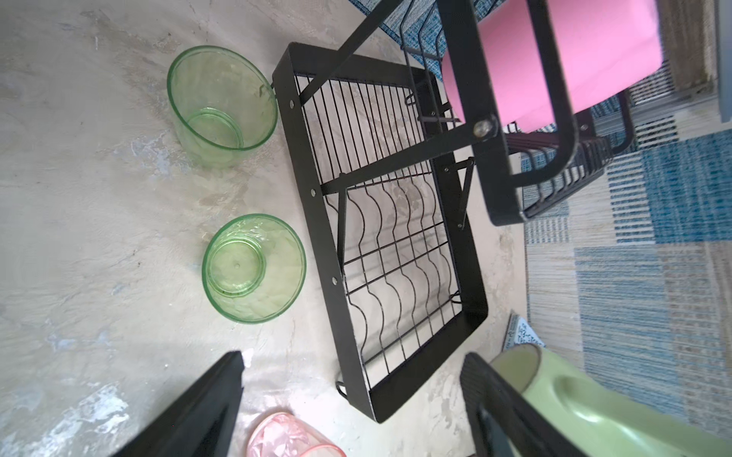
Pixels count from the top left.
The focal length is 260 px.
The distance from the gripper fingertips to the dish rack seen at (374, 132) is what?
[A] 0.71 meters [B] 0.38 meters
B
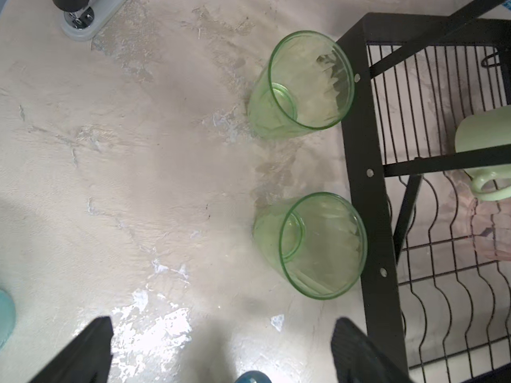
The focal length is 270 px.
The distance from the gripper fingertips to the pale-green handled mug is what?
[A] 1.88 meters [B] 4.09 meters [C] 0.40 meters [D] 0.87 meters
C
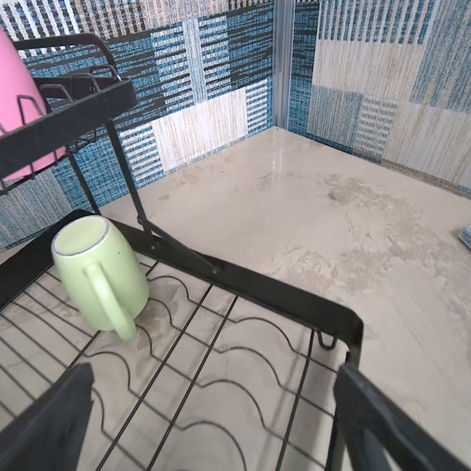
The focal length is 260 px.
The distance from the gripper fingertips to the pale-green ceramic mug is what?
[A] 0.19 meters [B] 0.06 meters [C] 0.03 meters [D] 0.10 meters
A
